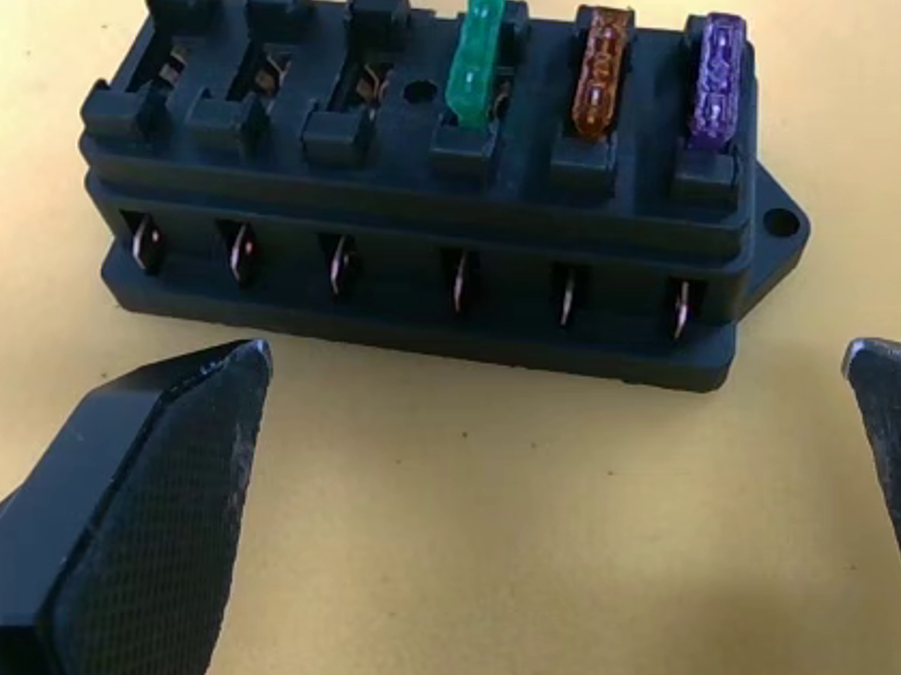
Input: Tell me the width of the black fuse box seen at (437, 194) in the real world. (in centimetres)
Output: 4.6cm
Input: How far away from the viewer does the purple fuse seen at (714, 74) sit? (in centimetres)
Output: 10.4cm
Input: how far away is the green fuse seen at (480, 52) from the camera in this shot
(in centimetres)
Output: 10.8cm
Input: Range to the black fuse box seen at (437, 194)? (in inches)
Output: 4.2in
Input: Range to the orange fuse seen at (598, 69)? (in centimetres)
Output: 10.7cm
